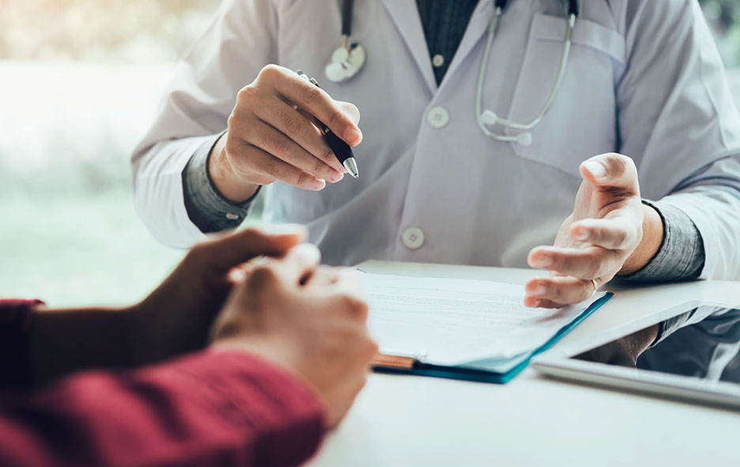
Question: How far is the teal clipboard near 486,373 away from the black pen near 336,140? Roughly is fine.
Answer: roughly 32 cm

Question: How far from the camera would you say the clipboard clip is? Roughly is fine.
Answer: roughly 72 cm

